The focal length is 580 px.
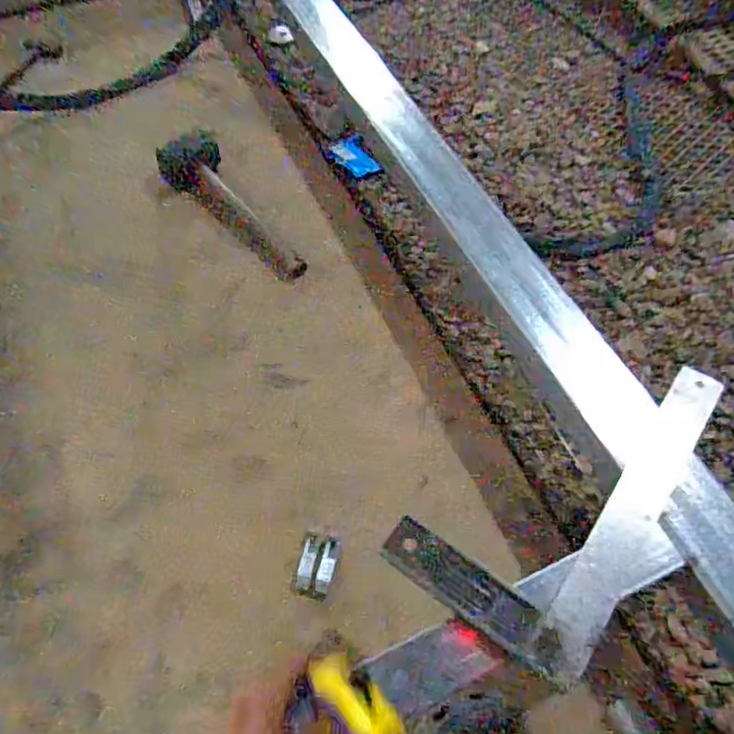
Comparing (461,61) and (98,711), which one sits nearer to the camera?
(98,711)

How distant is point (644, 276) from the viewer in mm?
896

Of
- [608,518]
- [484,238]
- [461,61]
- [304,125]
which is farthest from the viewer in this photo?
[461,61]

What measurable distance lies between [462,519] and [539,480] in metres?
0.127

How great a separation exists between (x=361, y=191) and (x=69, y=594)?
0.721 meters

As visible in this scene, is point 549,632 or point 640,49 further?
point 640,49

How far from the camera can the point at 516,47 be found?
1.196 m

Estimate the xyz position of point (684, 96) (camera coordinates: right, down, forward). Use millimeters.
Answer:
(613, -523, 1114)

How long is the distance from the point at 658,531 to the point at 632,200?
0.646 m

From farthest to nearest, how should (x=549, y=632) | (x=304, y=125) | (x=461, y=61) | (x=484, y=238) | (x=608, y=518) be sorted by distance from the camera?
1. (x=461, y=61)
2. (x=304, y=125)
3. (x=484, y=238)
4. (x=608, y=518)
5. (x=549, y=632)

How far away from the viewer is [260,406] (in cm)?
75.3

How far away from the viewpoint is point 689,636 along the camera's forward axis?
48.9cm

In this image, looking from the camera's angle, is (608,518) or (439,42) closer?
(608,518)

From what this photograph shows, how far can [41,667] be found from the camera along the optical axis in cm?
57.8

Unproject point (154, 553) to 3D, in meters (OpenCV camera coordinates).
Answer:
(-0.243, 0.214, 0.661)

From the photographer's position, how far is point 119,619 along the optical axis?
0.623 metres

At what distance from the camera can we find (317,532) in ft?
2.182

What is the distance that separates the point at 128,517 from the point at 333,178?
630mm

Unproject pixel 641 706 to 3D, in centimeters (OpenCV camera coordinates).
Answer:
(22.6, 28.0, 47.6)

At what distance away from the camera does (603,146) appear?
3.450 feet

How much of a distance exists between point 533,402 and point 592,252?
28.6 cm

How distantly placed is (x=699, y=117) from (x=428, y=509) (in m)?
0.929

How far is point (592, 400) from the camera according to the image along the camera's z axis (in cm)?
59.2
